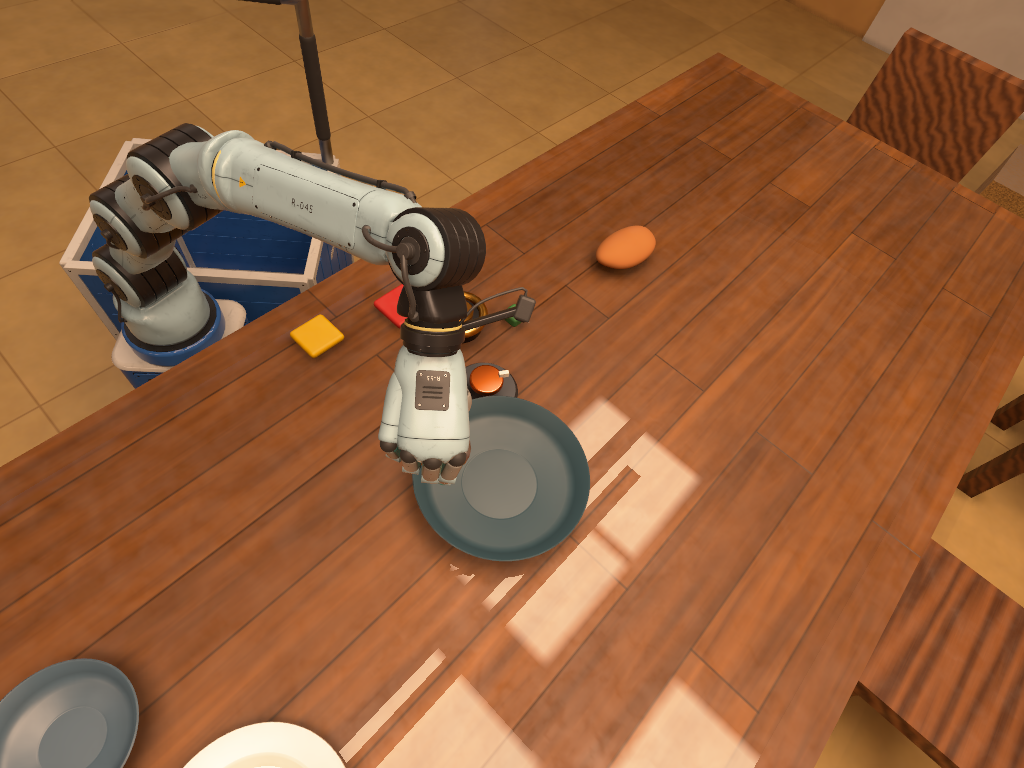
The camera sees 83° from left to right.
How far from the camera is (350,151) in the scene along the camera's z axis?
2710 mm

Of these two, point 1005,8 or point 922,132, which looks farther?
point 1005,8

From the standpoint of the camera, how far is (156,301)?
1181mm

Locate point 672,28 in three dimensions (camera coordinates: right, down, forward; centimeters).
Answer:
(103.4, -229.1, 374.9)

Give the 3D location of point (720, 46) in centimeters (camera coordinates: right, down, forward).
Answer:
(132.4, -214.3, 369.5)

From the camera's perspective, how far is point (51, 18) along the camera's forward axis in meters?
2.997

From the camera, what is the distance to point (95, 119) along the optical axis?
261.9cm

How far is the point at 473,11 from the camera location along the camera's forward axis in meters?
3.560

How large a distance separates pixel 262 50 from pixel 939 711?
148.81 inches

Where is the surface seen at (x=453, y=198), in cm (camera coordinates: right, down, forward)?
(-26.3, -83.5, 261.9)

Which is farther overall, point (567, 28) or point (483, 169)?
point (567, 28)

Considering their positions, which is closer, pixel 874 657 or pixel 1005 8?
pixel 874 657

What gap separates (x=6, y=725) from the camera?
76.2 centimetres

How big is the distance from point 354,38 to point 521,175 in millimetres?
2360

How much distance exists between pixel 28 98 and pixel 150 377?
2322 millimetres

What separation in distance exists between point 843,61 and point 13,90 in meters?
4.637

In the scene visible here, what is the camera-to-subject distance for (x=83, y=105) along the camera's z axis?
266.1cm

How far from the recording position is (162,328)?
47.14 inches

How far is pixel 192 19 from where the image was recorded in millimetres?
3147

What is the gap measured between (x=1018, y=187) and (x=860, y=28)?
2008 mm

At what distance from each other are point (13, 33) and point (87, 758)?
363.0 centimetres

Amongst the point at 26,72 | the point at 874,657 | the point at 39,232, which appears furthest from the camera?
the point at 26,72

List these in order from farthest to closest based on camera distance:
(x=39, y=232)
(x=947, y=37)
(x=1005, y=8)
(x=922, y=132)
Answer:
(x=947, y=37) → (x=1005, y=8) → (x=39, y=232) → (x=922, y=132)
